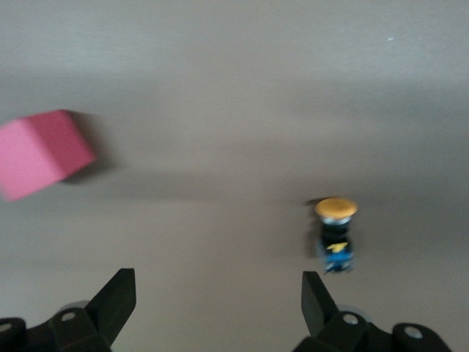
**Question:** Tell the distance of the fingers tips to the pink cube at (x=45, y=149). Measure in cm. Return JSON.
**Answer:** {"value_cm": 19.4}

